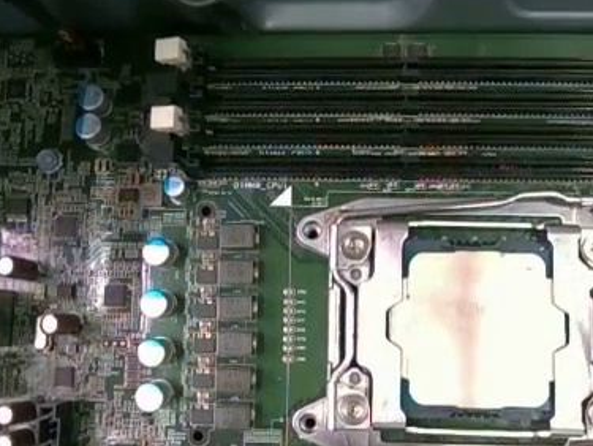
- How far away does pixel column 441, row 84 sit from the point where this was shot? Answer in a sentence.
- Measured from the camera, pixel column 441, row 84 is 193 millimetres away.
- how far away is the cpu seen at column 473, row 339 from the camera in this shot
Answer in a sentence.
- The estimated depth of the cpu seen at column 473, row 339 from the camera is 173 millimetres.
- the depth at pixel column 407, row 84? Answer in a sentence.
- Pixel column 407, row 84 sits 194 millimetres from the camera.
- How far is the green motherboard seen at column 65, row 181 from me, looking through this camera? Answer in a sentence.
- From the lens, the green motherboard seen at column 65, row 181 is about 198 millimetres away.
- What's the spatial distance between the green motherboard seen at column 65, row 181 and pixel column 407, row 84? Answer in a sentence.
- Taking depth into account, the green motherboard seen at column 65, row 181 and pixel column 407, row 84 are 110 millimetres apart.
